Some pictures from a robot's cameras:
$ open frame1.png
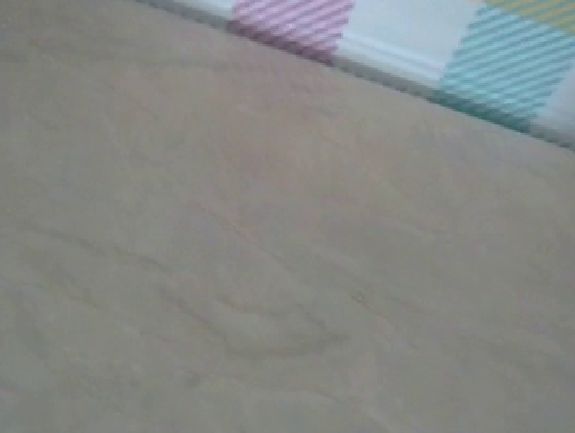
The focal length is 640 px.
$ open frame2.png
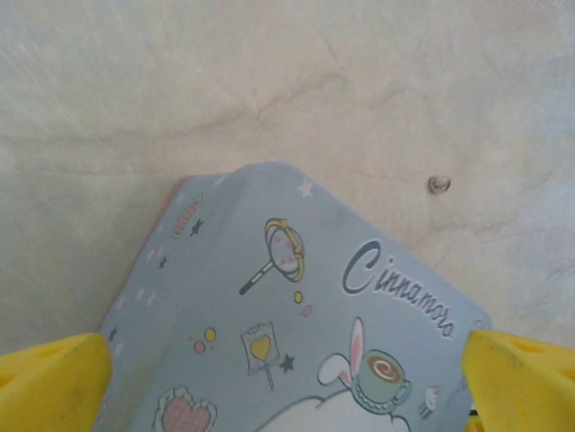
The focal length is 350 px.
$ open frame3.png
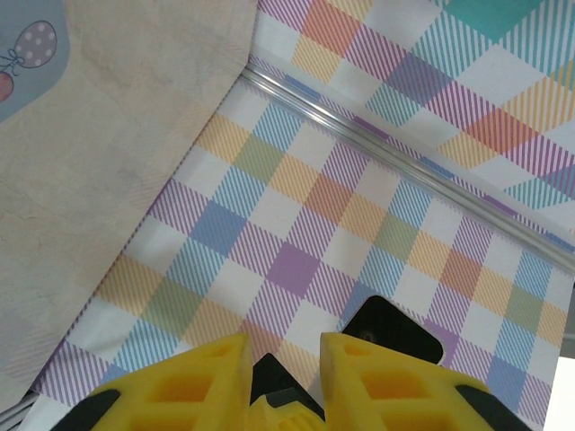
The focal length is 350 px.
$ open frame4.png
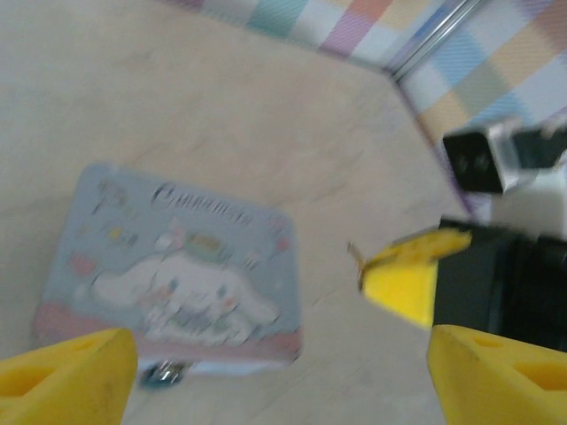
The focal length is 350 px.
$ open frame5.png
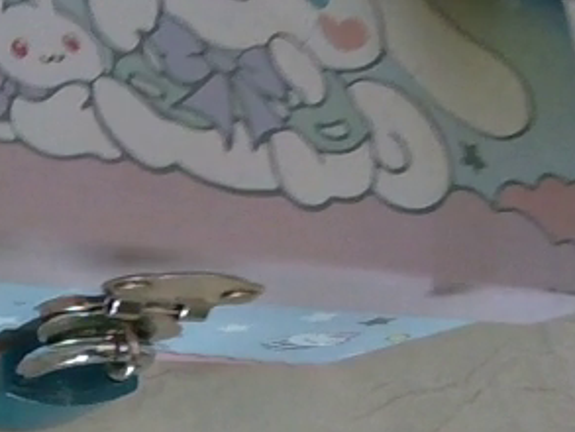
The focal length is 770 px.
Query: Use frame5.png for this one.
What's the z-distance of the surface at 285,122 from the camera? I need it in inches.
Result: It's 4.2 inches away.
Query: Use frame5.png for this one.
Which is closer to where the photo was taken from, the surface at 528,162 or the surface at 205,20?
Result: The nearer one is the surface at 205,20.
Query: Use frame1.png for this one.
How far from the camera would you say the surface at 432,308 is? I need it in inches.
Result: 14.5 inches.
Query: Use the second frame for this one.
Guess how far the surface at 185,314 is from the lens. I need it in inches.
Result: About 3.7 inches from the camera.
